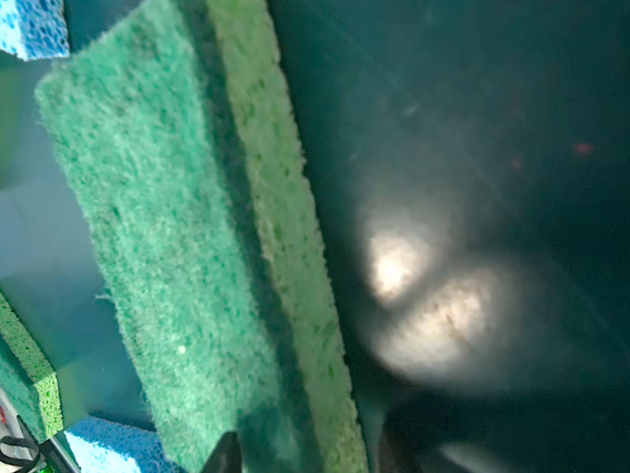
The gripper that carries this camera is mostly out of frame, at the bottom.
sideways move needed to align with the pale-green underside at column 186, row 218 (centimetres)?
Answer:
2.3 centimetres to the left, roughly.
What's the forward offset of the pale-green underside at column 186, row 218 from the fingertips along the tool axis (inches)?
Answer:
Still 0.4 inches.
